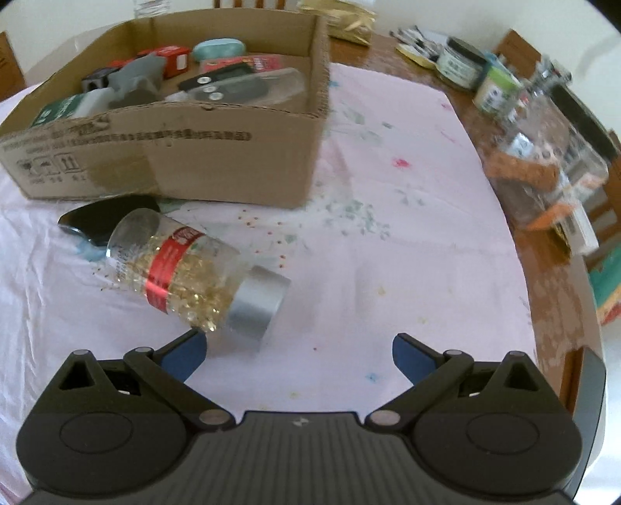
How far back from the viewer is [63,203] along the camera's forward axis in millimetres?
166

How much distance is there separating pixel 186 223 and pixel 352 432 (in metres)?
0.16

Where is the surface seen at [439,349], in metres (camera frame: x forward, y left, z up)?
(0.163, -0.088, -0.052)

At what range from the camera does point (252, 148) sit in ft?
0.45

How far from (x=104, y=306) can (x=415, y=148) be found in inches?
11.14

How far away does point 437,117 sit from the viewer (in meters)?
0.28

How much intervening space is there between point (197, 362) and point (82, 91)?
284 mm

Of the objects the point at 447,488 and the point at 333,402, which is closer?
the point at 447,488

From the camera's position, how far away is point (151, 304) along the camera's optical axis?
0.412 feet

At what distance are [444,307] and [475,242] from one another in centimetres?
7.2

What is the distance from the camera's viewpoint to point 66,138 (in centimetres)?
11.5

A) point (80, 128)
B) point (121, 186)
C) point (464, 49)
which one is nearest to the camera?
point (80, 128)

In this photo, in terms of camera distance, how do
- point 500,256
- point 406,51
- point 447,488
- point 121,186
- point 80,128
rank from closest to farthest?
point 447,488 < point 80,128 < point 121,186 < point 500,256 < point 406,51

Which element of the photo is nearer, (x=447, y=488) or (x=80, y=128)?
(x=447, y=488)

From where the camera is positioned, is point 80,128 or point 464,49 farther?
point 464,49

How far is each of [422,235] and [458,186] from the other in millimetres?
83

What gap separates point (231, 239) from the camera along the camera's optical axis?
17.5 centimetres

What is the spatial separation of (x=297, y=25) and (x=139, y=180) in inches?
10.06

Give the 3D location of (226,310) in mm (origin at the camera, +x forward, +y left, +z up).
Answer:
(118, 31, -18)

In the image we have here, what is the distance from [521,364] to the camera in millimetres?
67

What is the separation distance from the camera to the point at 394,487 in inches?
1.39

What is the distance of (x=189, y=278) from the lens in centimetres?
11.7

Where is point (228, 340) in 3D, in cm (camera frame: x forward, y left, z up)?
(14.8, 3.8, -4.0)
